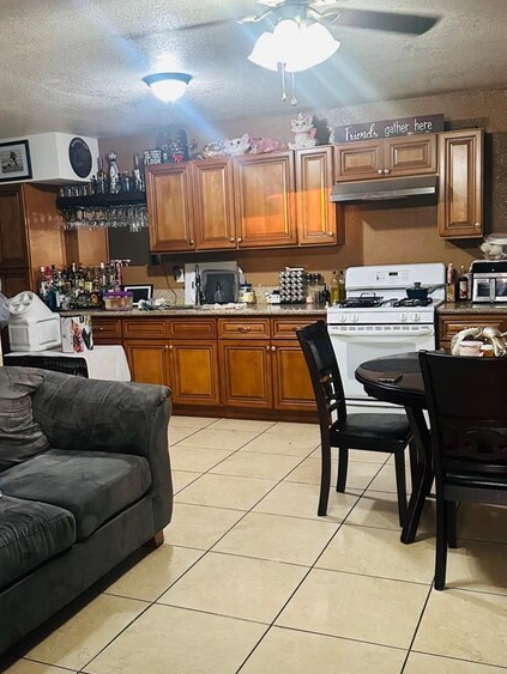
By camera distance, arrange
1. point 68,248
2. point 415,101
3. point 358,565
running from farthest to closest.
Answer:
point 68,248, point 415,101, point 358,565

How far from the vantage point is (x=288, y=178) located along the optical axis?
5464 mm

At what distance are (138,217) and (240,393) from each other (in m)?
1.90

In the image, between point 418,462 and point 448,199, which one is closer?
point 418,462

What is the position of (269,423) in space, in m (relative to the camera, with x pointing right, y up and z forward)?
(0.12, -0.70, 5.49)

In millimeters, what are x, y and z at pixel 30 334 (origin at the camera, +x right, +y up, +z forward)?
(-1697, 19, 5025)

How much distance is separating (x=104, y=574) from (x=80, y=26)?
2535mm

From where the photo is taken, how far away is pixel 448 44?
3.87m

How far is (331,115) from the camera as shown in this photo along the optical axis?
5.59 metres

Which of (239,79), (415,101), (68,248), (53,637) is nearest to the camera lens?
(53,637)

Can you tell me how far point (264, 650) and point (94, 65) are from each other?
321 cm

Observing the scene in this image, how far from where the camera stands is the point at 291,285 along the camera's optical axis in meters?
5.76

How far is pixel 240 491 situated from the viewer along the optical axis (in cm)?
391

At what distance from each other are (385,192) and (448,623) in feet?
11.2

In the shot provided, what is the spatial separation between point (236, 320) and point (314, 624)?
127 inches

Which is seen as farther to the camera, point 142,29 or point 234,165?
point 234,165

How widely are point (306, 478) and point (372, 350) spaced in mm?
1327

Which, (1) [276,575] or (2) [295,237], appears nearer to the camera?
(1) [276,575]

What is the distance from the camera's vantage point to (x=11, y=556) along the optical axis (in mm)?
2229

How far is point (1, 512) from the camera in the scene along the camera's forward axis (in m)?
2.40

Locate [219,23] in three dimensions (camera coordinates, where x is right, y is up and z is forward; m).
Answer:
(-0.17, 1.55, 3.28)

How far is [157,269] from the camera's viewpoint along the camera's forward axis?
6396 mm

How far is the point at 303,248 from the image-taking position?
5.82 m
